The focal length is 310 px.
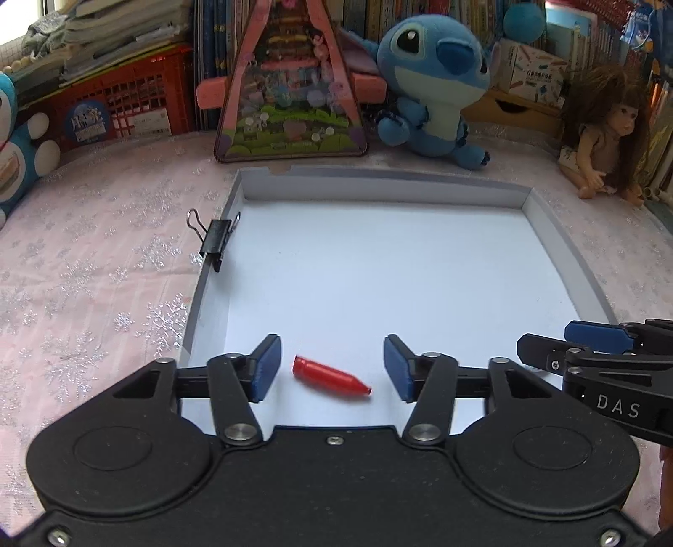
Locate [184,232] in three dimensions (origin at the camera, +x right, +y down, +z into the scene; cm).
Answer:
(-13.1, -2.9, 25.0)

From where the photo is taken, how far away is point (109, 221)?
0.847 feet

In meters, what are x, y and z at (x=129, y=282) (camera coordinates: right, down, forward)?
(-0.162, 0.013, 0.209)

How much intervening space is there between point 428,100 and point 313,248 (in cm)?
23.2

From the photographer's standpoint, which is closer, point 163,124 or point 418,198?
point 418,198

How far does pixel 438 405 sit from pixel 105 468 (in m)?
0.077

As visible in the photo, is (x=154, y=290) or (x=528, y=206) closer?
(x=154, y=290)

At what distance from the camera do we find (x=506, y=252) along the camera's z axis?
25.4cm

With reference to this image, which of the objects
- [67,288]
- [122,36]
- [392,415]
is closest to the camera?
[392,415]

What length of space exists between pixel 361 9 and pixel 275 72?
0.208 metres

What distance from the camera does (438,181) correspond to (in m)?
0.280

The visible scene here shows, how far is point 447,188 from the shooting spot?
0.284m

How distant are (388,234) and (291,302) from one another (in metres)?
0.102

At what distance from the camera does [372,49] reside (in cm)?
31.8

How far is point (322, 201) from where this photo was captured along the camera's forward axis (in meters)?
0.283

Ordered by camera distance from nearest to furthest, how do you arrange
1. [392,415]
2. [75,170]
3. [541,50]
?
[392,415] → [75,170] → [541,50]

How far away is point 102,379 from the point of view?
154mm

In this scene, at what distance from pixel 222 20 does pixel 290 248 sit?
1.096ft

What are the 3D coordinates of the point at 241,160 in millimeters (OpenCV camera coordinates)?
(-110, -124, 344)

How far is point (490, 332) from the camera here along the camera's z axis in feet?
0.653

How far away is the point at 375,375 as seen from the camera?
17.6 centimetres

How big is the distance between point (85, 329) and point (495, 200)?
1.288 ft

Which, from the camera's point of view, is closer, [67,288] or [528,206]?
[67,288]
